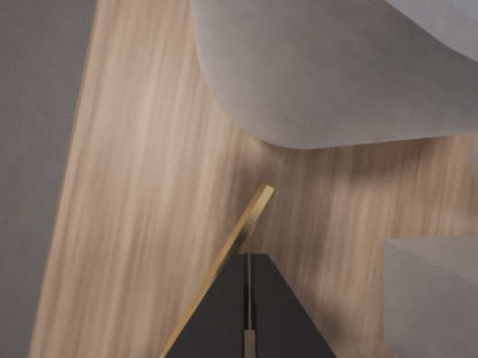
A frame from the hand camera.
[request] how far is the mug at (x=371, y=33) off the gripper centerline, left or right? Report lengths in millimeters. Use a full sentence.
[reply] For the fingers to line up with the mug at (x=371, y=33), the hand should shift 11 millimeters to the right.
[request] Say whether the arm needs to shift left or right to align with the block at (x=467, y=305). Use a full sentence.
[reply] Compared with the jaws, the block at (x=467, y=305) is off to the right.
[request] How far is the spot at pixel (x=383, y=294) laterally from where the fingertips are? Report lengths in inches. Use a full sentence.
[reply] The lateral move that lines the hand up with the spot at pixel (x=383, y=294) is 2.3 inches to the right.
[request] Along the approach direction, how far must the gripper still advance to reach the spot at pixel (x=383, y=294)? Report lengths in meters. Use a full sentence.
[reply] The axial distance from the jaws to the spot at pixel (x=383, y=294) is 0.015 meters.
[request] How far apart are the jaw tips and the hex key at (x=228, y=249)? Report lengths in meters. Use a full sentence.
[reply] The gap from the gripper tips to the hex key at (x=228, y=249) is around 0.012 meters.
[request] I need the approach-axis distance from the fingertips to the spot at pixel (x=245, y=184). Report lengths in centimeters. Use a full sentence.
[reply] Along where the gripper points, the separation between its tips and the spot at pixel (x=245, y=184) is 1.8 centimeters.
